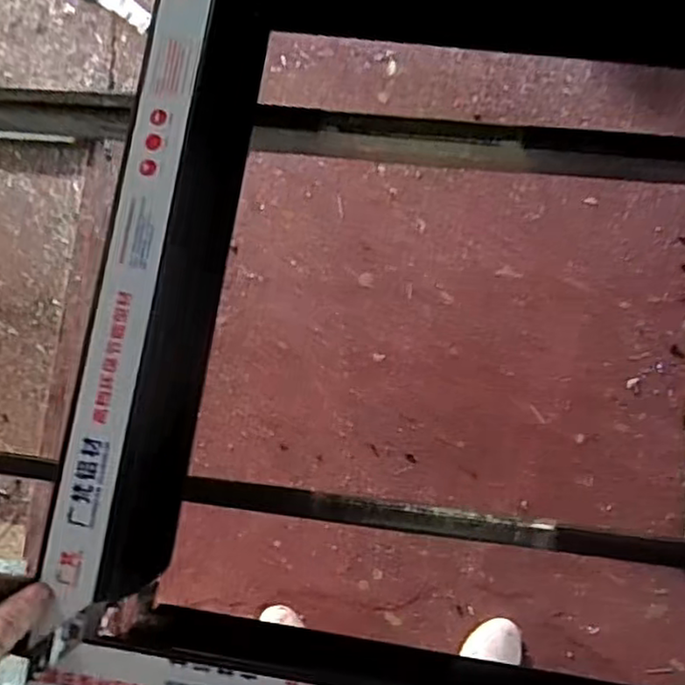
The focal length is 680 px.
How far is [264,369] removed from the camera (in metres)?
1.52

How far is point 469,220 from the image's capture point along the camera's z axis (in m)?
1.59

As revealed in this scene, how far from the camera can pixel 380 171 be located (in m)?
1.64

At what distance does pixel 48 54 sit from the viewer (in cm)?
189.7

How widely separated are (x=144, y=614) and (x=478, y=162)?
476mm

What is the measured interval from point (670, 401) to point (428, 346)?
537mm

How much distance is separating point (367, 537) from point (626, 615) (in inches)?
22.00

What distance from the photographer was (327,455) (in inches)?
57.98

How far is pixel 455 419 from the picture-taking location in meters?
1.46

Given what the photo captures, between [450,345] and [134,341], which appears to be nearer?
[134,341]

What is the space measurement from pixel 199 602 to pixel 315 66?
1273 mm

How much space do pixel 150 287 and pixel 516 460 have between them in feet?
3.56

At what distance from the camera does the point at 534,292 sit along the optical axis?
5.015 feet

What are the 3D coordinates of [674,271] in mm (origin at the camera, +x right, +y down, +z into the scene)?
(747, -153, 1511)

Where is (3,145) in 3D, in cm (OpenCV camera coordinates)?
(-81.2, -45.7, 179.8)

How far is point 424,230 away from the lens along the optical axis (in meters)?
1.61

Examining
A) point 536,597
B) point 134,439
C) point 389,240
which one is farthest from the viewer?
point 389,240

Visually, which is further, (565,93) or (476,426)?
(565,93)

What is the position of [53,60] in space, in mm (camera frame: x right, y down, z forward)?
(-718, -688, 1897)

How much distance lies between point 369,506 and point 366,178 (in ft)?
4.03

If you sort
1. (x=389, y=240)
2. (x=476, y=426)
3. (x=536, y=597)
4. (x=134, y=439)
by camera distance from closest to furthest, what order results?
(x=134, y=439) → (x=536, y=597) → (x=476, y=426) → (x=389, y=240)

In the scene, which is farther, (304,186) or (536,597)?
(304,186)

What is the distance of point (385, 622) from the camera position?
1.37 metres
